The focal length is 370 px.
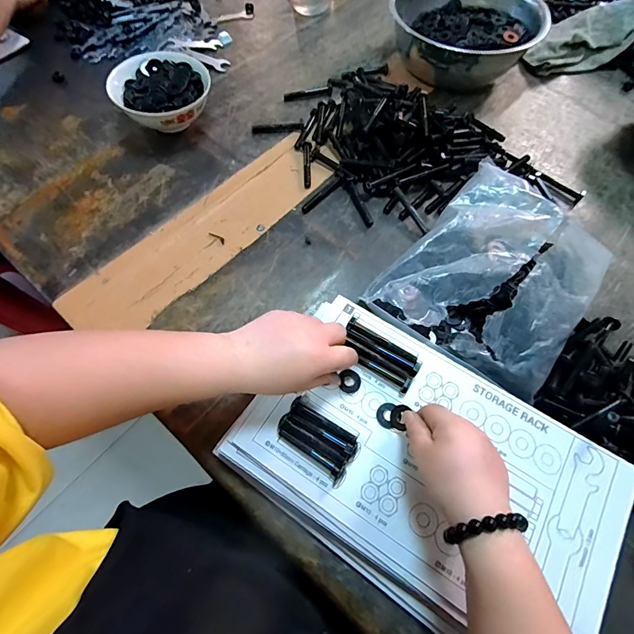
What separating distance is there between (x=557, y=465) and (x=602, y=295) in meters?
0.26

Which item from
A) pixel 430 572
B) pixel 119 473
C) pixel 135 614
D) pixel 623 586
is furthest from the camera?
pixel 119 473

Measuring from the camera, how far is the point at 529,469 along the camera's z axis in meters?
0.35

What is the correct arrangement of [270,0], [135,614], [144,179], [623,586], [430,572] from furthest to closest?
[270,0] > [144,179] > [623,586] > [430,572] > [135,614]

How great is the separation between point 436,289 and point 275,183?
27.4 centimetres

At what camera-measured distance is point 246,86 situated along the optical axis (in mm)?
632

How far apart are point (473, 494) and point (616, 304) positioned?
14.86 inches

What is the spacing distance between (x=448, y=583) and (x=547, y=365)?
0.779 ft

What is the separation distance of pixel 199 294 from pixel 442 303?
28.9cm

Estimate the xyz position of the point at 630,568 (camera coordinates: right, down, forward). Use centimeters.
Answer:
(29.6, 23.7, 35.1)

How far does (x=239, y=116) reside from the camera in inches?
23.53

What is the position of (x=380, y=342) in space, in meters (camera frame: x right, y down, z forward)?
(0.067, 0.027, 0.391)

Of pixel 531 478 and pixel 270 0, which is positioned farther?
pixel 270 0

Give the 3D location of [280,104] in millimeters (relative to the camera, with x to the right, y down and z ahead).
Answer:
(-60, -352, 616)

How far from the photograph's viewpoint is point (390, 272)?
17.86 inches

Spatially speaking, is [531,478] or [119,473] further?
[119,473]

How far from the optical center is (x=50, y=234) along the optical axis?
0.48m

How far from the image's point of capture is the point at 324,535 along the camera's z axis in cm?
34.3

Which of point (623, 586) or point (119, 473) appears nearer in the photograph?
point (623, 586)

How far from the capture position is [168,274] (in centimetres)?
46.2

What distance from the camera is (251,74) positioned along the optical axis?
645 millimetres

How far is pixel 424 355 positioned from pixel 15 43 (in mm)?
875

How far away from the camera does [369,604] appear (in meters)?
0.33
